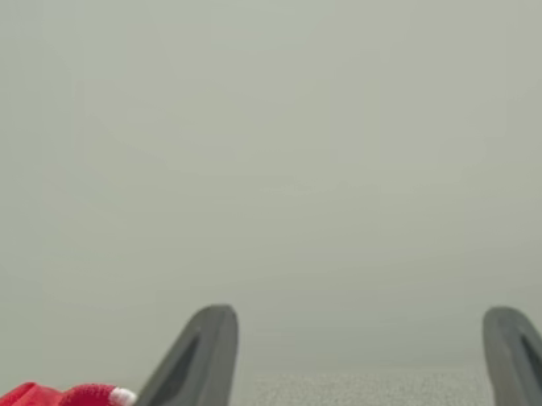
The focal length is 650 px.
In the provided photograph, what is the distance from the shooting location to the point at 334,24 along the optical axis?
0.66 metres

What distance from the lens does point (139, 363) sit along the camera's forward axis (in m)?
0.82

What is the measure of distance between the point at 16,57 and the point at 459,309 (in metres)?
0.55

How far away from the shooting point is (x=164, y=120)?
72.8 cm

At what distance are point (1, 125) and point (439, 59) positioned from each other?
479mm

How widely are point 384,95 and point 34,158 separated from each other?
1.293ft

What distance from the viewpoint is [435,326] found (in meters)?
0.71

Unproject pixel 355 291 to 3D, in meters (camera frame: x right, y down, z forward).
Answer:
(0.098, 0.102, 0.726)

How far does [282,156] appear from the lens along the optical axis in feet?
2.31

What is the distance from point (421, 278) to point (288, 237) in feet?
0.51

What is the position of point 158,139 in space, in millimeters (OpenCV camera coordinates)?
(-114, -66, 734)

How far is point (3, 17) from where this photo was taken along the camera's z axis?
740 mm

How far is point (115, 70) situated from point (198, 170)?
13.0cm

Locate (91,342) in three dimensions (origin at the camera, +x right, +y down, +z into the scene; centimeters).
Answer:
(-21.7, 17.5, 83.1)

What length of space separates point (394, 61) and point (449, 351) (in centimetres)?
32.9

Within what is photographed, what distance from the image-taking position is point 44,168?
0.78 m

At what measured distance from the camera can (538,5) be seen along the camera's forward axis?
0.60 meters

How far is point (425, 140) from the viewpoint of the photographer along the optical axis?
66.3 cm
